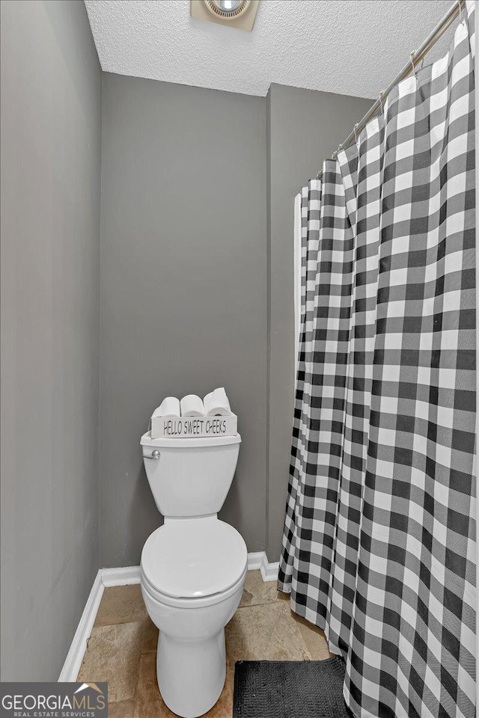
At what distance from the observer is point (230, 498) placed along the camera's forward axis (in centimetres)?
184

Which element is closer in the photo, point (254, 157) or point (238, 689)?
point (238, 689)

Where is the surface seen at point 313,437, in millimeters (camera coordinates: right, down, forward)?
(307, 322, 1468)

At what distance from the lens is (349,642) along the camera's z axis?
3.99 ft

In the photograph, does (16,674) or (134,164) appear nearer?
(16,674)

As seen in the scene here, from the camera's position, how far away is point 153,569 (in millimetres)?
1163

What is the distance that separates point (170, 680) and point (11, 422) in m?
0.99

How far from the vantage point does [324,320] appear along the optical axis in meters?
1.46

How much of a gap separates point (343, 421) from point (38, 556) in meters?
1.10

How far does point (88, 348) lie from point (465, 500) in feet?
4.66

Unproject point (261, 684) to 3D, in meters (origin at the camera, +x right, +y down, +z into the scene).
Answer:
(0.08, 1.13, 1.23)

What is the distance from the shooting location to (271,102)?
70.9 inches

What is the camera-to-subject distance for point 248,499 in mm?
1860

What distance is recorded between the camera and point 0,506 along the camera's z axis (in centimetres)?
78

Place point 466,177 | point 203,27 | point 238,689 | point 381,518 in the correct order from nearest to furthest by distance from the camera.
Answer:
1. point 466,177
2. point 381,518
3. point 238,689
4. point 203,27

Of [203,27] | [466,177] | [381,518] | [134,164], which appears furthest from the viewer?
[134,164]

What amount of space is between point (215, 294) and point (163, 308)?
28 centimetres

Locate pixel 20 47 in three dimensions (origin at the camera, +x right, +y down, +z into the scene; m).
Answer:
(-0.53, -0.75, 0.86)

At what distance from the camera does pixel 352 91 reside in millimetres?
1858

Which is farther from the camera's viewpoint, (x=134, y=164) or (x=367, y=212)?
(x=134, y=164)

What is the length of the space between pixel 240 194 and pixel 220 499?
1519 millimetres

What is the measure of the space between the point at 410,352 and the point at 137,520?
4.92 feet

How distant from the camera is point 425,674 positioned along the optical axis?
35.4 inches
